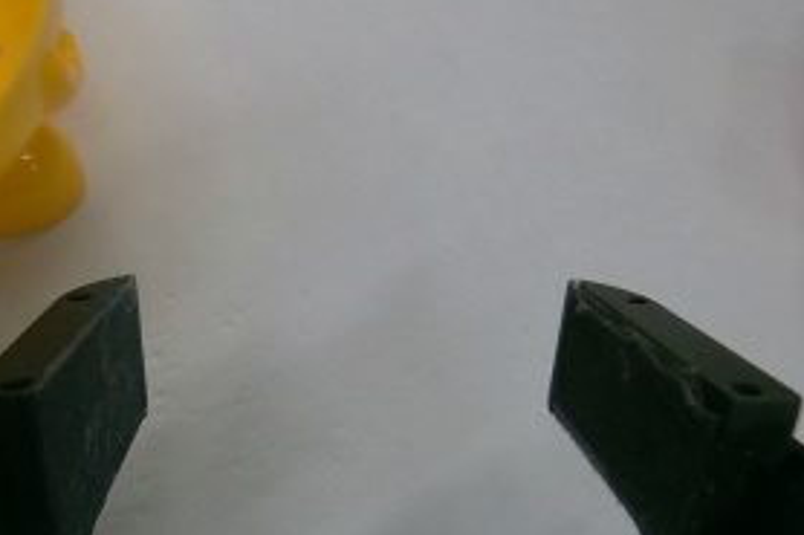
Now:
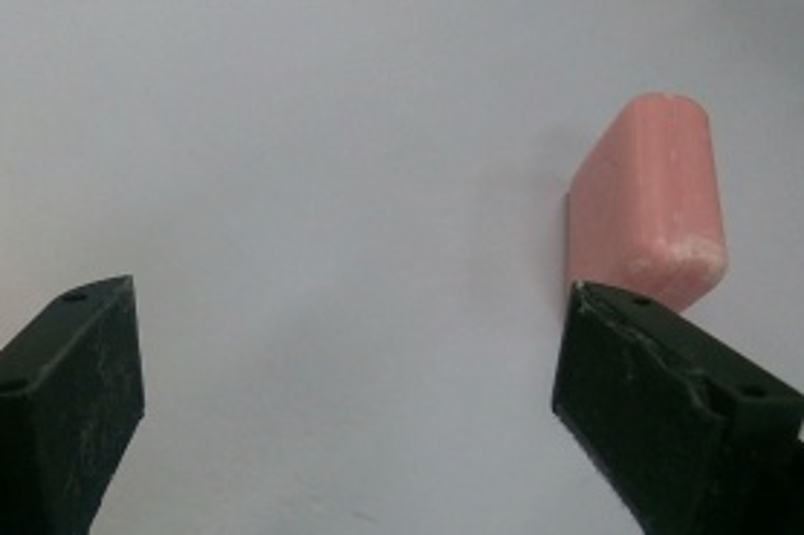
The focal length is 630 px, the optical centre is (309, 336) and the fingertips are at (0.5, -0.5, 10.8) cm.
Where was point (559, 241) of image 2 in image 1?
out of view
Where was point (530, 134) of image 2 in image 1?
[794, 15]
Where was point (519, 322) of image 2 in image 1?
[783, 216]
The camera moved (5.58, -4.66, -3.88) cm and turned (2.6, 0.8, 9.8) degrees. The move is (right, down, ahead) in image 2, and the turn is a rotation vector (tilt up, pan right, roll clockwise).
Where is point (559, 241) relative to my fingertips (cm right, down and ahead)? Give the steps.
In image 1: out of view, so can't triangulate
Estimated depth ≈ 25.0 cm
Right of the camera = (x − centre x) × depth / focal length = (559 − 309) × 25.0 / 630 = 9.9 cm
Down from the camera = (y − centre y) × depth / focal length = (241 − 336) × 25.0 / 630 = -3.8 cm
Offset = (right, down, depth) − fingertips = (9.9, -3.8, 25.0) − (0.5, -0.5, 10.8) = (9.4, -3.3, 14.2) cm
If I closed now, would that point be between the fingertips? no
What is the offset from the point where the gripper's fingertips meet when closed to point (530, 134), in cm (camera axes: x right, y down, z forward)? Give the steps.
In image 1: (794, 15)
Lens distortion: small
Without the rotation = (794, 15) rotated by (-2.6, -0.8, -9.8) degrees = (712, -21)
Disparity in x = 712 − 530 = 182 px
Pixels from centre = 712 − 309 = 403 px
Depth = (focal length × move right − pixels from centre × move ahead) / disparity = (630 × 5.58 − 403 × (-3.88)) / 182 = (3515.4 − (-1563.64)) / 182 = 5079.04 / 182 = 27.9 cm
Right of the camera = (x − centre x) × depth / focal length = (530 − 309) × 27.9 / 630 = 9.8 cm
Down from the camera = (y − centre y) × depth / focal length = (134 − 336) × 27.9 / 630 = -8.9 cm
Offset = (right, down, depth) − fingertips = (9.8, -8.9, 27.9) − (0.5, -0.5, 10.8) = (9.3, -8.4, 17.1) cm
If I closed now, would that point be between the fingertips? no
